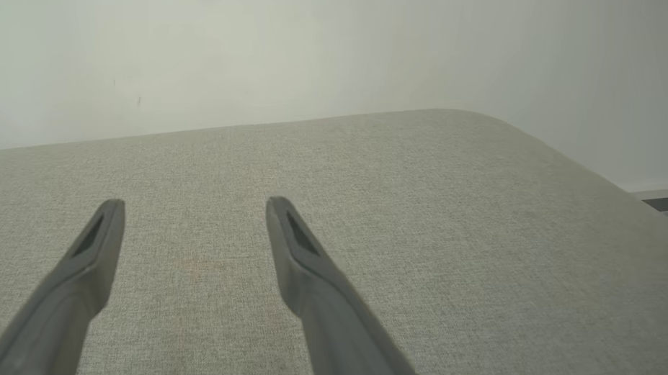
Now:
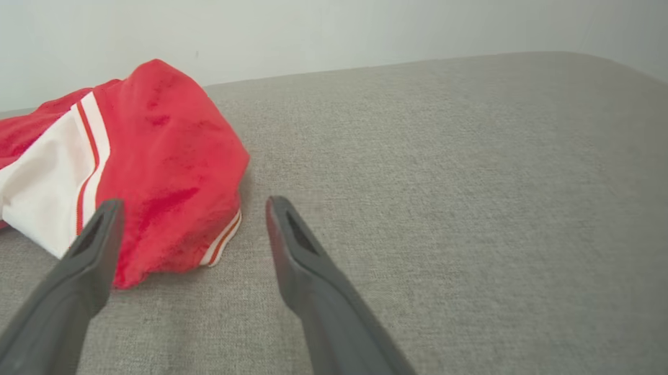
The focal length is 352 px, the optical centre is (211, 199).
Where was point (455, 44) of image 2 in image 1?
[370, 99]
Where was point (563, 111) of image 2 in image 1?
[442, 170]
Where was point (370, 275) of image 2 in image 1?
[260, 331]
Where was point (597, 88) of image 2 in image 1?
[474, 147]
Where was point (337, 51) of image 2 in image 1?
[267, 103]
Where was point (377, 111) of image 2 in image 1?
[286, 170]
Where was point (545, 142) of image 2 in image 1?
[422, 201]
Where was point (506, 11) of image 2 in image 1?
[411, 72]
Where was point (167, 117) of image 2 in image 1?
moved
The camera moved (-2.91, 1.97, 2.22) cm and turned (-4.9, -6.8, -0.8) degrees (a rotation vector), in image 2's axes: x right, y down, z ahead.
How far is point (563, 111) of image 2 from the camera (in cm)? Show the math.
Match in image 1: (442, 170)
Lens distortion: too large to triangulate
Depth: about 26.0 cm
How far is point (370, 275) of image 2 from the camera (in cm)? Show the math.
Match in image 1: (260, 331)
Lens distortion: small
Without the rotation = (260, 331) rotated by (4.9, 6.8, 0.8) degrees = (300, 301)
Disparity in x = 300 - 370 = -70 px
Pixels from centre = 300 - 211 = 89 px
Depth = (focal length * move right - pixels from centre * move ahead) / disparity = (352 * (-2.91) - 89 * 2.22) / (-70) = (-1024.32 - 197.58) / (-70) = -1221.9 / (-70) = 17.5 cm
